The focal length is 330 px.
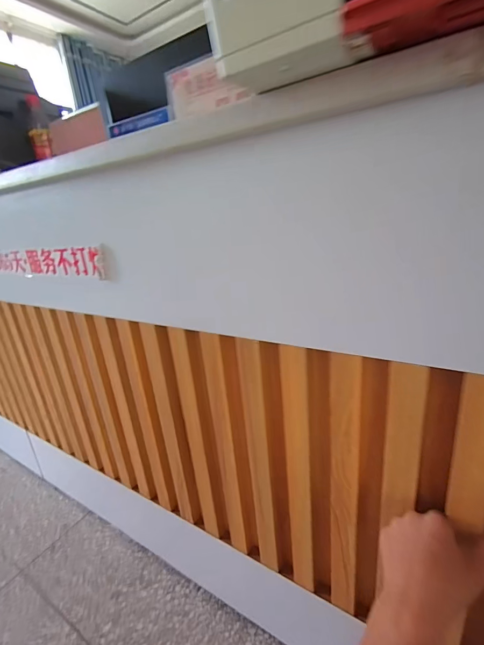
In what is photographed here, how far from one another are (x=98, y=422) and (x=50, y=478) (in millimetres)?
570

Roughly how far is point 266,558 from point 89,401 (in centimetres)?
50.0

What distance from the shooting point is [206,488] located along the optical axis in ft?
2.048

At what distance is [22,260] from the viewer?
2.334 feet

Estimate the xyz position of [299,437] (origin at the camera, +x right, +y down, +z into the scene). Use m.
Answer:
(0.079, 0.158, 0.446)

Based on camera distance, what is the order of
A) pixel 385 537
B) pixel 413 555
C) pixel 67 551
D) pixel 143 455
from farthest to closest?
pixel 67 551, pixel 143 455, pixel 385 537, pixel 413 555

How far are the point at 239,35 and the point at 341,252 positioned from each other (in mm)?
508

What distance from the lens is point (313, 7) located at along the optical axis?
218 mm

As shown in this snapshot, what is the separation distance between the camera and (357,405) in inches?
15.07

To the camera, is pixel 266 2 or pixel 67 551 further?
pixel 67 551

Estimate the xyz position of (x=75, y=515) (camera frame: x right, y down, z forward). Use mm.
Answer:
(-511, 592, 999)

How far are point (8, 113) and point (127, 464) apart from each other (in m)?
0.956

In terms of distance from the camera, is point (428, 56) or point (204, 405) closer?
point (428, 56)

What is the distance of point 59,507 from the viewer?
1.026m

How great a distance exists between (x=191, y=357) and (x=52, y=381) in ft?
1.729

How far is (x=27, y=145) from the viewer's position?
912mm

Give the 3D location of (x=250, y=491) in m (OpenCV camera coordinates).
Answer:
(0.014, 0.285, 0.553)

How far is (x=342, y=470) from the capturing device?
429 mm

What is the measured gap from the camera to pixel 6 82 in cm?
84.6

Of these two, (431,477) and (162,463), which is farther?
(162,463)

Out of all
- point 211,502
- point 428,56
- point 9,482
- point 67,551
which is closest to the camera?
point 428,56

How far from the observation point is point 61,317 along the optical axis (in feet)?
2.296

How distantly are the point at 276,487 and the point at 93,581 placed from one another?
25.90 inches
